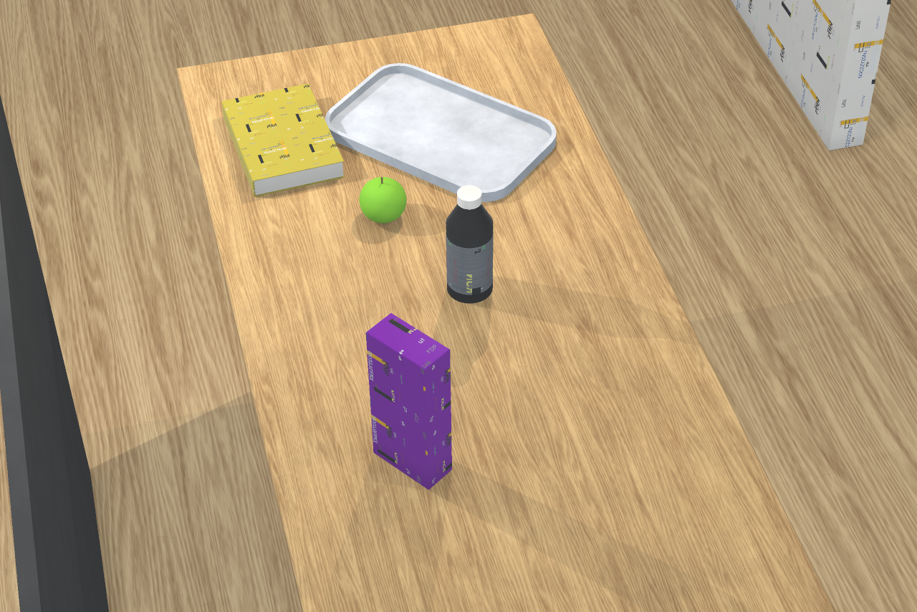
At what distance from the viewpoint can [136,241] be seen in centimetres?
353.6

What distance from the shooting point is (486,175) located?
2.35m

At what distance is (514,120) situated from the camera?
8.011 feet

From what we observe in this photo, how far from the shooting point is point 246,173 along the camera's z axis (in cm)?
235.1

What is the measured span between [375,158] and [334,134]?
0.07 m

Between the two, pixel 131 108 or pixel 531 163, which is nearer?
pixel 531 163

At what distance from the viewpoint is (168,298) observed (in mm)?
3414

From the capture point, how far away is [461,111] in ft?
8.06

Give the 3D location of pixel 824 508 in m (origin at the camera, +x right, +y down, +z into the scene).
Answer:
(0.638, 0.352, 3.019)

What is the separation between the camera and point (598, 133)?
377.8 cm

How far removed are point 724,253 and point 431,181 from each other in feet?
4.21

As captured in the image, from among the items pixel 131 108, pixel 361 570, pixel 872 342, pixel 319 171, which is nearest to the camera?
pixel 361 570

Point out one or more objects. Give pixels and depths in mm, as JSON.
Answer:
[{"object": "book", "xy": [282, 140], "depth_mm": 2375}, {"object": "tray", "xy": [441, 130], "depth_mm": 2427}]

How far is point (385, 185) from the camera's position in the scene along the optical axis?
88.93 inches

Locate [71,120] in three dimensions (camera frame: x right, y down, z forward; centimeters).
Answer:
(-85.4, -40.9, 382.7)

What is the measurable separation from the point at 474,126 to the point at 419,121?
0.08 m

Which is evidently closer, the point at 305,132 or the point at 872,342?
the point at 305,132

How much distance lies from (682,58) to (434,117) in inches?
64.93
